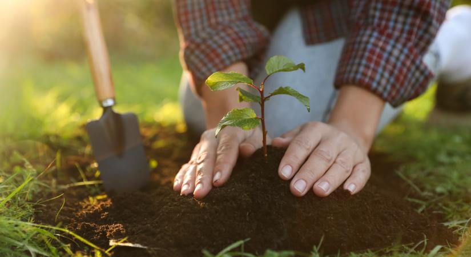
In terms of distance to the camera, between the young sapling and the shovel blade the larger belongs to the shovel blade.
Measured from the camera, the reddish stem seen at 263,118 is 0.75 metres away.
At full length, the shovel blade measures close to 0.15 metres.
